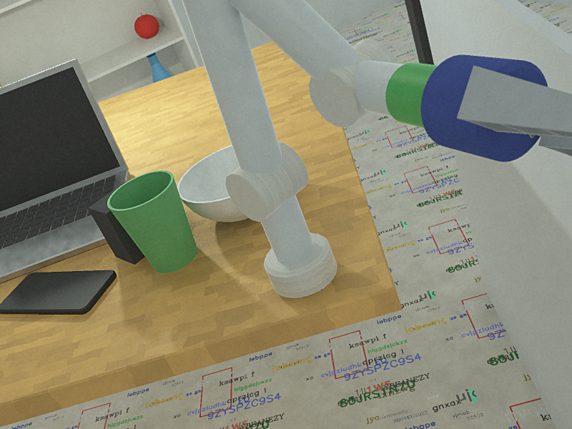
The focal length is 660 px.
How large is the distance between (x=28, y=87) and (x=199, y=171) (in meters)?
0.331

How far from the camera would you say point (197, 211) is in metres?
0.793

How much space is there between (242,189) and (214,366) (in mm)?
1394

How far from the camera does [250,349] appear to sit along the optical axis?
651mm

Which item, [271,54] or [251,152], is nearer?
[251,152]

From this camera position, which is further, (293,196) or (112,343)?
(112,343)

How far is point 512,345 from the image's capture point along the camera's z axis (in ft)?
5.287

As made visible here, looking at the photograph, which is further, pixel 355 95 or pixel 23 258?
pixel 23 258

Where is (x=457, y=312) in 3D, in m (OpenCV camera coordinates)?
(0.461, 0.263, 1.767)

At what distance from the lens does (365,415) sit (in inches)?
62.31

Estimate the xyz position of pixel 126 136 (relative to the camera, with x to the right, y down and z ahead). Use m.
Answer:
(-0.296, -0.144, 1.218)

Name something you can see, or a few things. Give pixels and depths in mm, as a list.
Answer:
- phone [58,292]: 805 mm
- cup [155,219]: 728 mm

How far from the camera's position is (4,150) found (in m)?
1.023

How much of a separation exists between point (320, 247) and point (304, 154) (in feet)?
0.939

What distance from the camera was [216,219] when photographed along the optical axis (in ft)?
2.603

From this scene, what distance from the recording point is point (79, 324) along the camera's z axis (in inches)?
29.36

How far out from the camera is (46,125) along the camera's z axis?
3.333ft

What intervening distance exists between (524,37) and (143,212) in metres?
0.495
